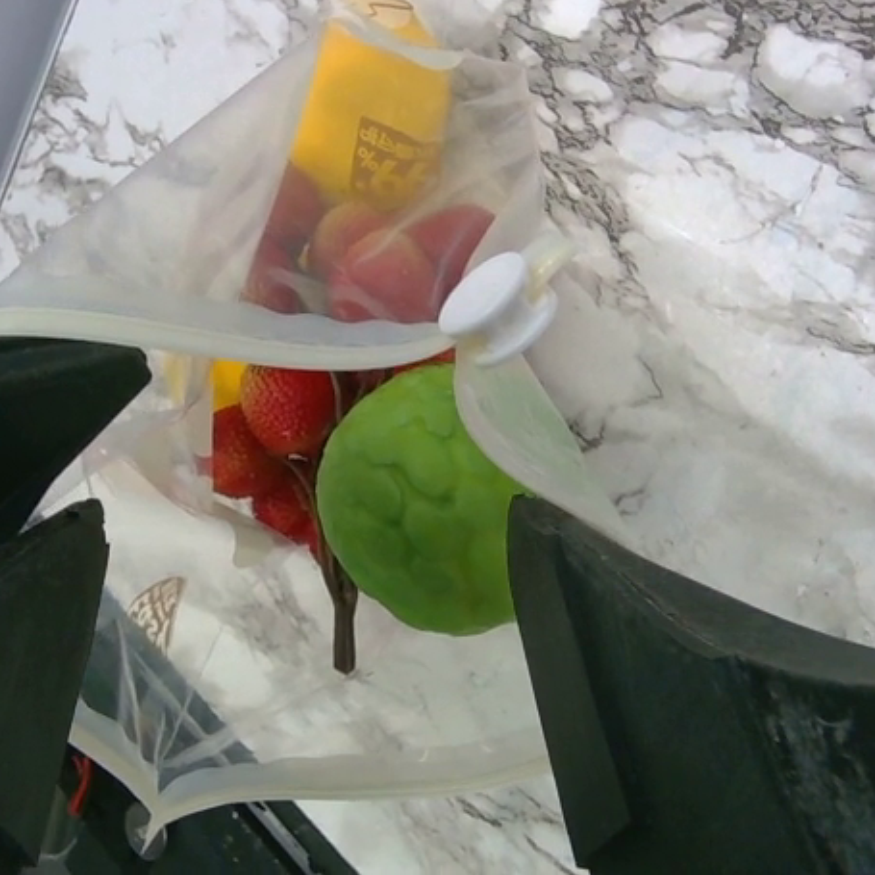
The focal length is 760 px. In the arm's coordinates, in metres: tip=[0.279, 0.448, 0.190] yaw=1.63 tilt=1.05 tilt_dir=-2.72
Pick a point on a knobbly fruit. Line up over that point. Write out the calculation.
Knobbly fruit: at (412, 502)
Going straight down, the gripper lands at: (411, 510)
Offset right in the picture ≈ 0.000 m
Offset up in the picture ≈ 0.002 m
Picture right, in the arm's axes = (cos(yaw), sin(yaw)) = (cos(1.63), sin(1.63)) = (-0.059, 0.998)
Picture up, in the arm's axes = (-sin(yaw), cos(yaw)) = (-0.998, -0.059)
Move = offset right × picture right + offset up × picture up = 0.000 × (-0.059, 0.998) + 0.002 × (-0.998, -0.059) = (-0.002, 0.000) m
Target = tip + move = (0.279, 0.448) + (-0.002, 0.000) = (0.277, 0.448) m
Distance to move = √((-0.002)² + 0.000²) = 0.002 m
Lined up to begin with (within 0.02 m)? 0.002 < 0.02, so yes
